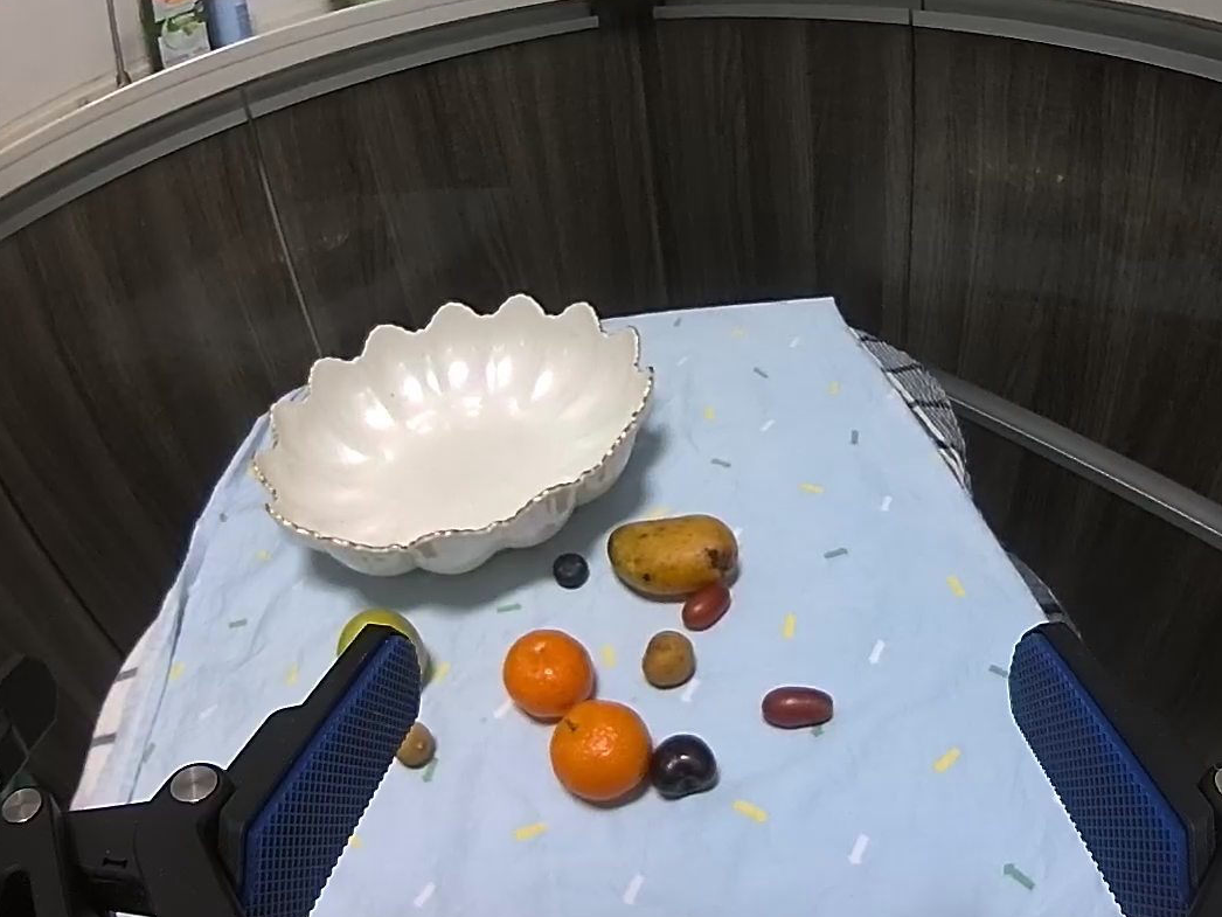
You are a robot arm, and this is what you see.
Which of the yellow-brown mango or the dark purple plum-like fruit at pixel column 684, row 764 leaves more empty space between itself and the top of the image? The dark purple plum-like fruit.
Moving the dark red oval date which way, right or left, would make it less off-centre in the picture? Left.
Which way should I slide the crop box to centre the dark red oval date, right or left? Right.
